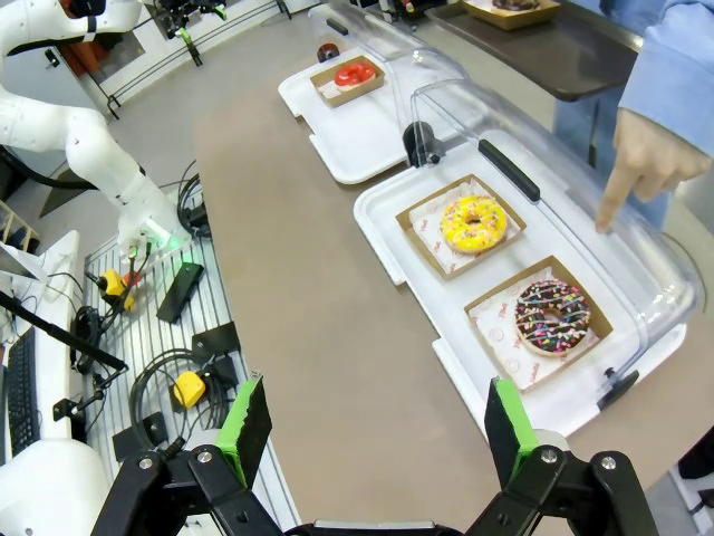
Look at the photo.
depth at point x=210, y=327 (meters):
0.80
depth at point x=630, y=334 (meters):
0.42
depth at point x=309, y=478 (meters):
0.46
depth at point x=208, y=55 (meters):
3.49
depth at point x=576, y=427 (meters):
0.38
